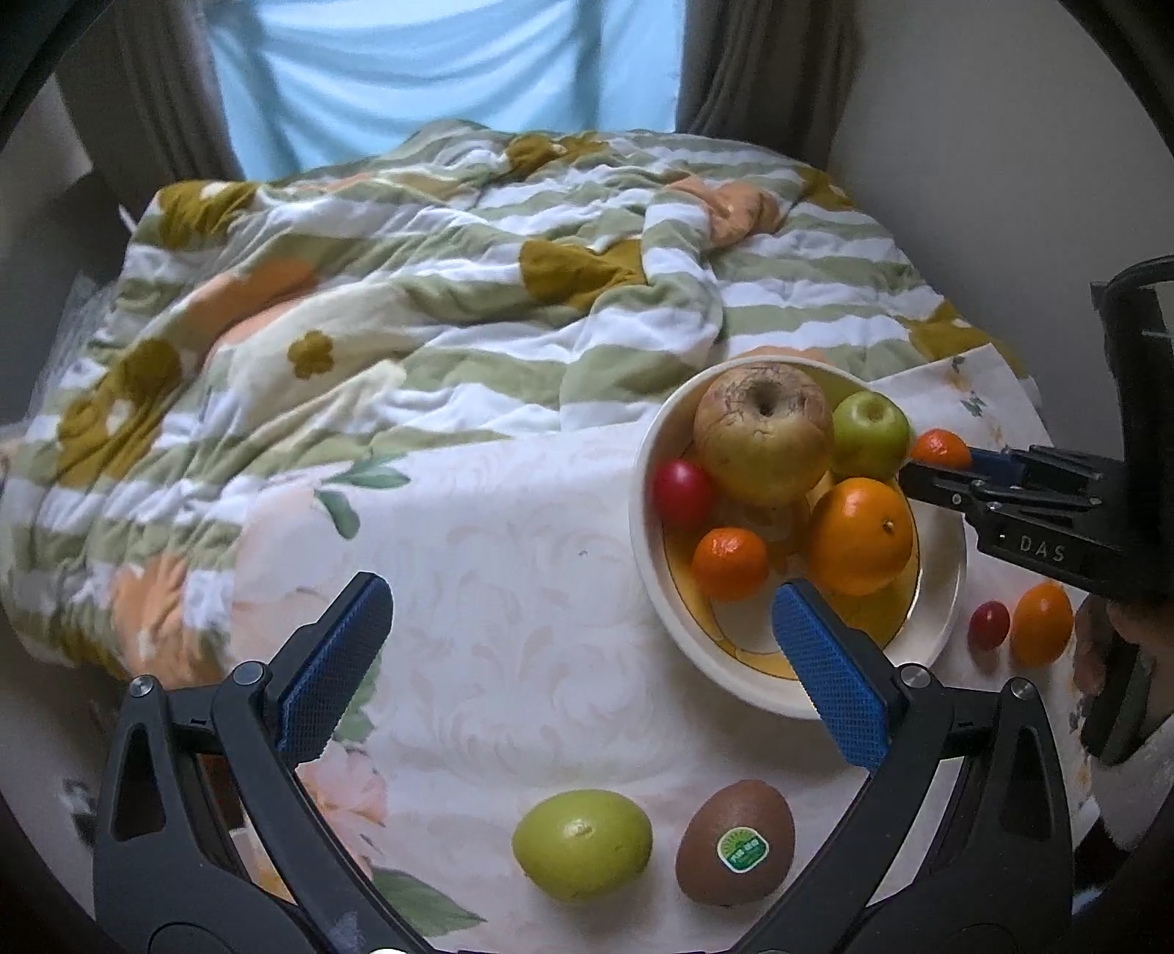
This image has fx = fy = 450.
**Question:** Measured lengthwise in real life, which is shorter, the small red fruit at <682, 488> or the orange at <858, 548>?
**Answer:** small red fruit

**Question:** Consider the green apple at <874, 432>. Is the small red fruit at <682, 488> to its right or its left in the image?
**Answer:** left

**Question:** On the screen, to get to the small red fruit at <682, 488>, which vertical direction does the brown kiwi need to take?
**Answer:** up

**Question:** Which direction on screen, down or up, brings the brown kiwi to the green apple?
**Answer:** up

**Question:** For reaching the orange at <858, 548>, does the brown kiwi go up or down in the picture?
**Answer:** up

